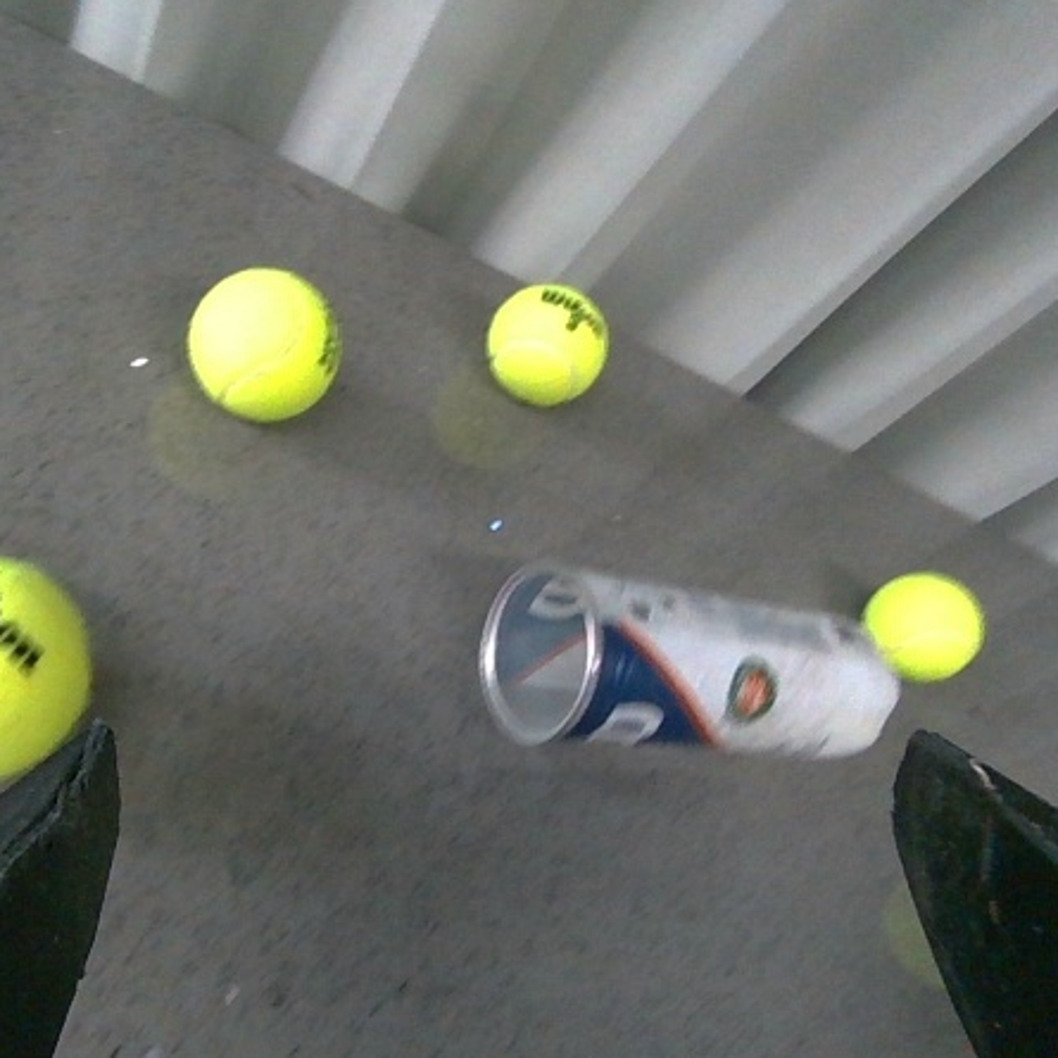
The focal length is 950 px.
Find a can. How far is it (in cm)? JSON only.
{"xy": [593, 657], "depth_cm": 34.1}
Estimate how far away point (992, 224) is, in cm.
59.9
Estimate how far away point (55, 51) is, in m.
0.519
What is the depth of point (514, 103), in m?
0.558
